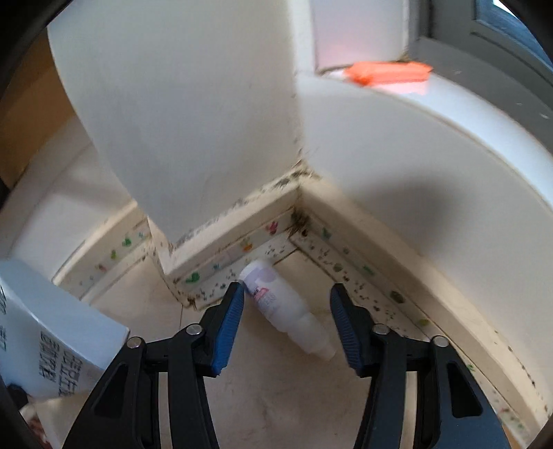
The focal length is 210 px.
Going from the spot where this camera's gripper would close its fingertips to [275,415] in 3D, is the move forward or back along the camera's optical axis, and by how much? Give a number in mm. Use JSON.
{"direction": "back", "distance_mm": 27}

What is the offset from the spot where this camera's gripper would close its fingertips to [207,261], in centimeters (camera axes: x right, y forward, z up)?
(-5.5, 1.4, 1.9)

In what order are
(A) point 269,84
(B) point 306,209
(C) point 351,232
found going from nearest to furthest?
(A) point 269,84 < (C) point 351,232 < (B) point 306,209

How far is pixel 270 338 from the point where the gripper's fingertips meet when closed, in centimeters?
3.4

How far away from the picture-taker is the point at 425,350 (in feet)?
0.208

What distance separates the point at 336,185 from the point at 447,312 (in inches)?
4.21

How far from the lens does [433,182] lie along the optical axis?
7.6 cm

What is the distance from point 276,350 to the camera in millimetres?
128

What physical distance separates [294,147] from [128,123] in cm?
11.0

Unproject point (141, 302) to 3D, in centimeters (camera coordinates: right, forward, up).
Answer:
(-12.7, 15.4, -5.9)

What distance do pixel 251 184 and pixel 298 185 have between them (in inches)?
1.36

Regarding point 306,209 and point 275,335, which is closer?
point 275,335

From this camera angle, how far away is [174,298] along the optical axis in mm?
154

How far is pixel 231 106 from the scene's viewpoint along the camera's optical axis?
0.329 ft

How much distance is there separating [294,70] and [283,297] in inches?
5.29

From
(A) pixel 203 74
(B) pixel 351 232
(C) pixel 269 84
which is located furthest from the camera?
(B) pixel 351 232

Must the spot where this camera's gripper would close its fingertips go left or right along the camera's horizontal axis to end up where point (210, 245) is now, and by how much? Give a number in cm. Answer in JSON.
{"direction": "left", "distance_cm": 5.1}

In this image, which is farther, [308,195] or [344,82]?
[308,195]

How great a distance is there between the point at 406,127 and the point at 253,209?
4.30 inches

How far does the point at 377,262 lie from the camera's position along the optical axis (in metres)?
0.126

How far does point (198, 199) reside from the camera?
0.429ft

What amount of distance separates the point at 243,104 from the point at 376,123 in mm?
72

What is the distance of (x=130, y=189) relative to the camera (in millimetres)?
93

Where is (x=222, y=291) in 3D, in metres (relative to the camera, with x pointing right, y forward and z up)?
(-0.047, 0.154, -0.041)

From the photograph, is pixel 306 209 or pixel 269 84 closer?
pixel 269 84

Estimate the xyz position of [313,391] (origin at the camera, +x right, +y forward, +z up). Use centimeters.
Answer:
(1.8, 11.0, -9.8)

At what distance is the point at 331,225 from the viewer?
0.475 ft
